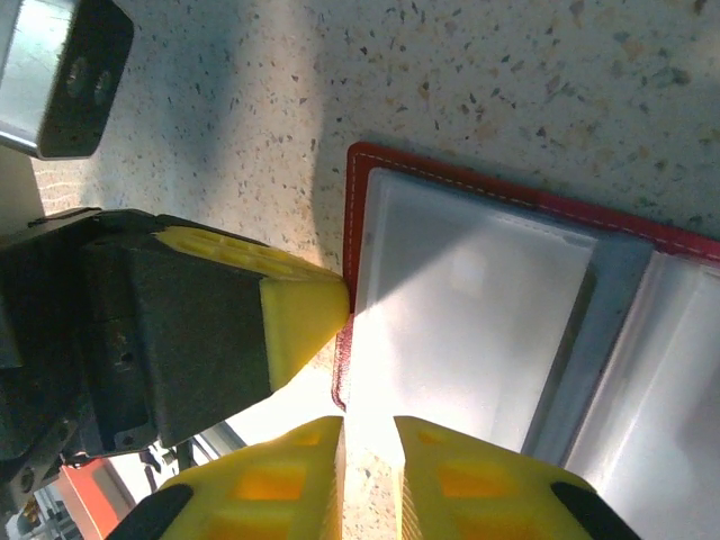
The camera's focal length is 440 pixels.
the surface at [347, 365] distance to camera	168 mm.
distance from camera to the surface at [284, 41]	142 mm.
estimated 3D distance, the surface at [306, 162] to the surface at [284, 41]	39 mm.
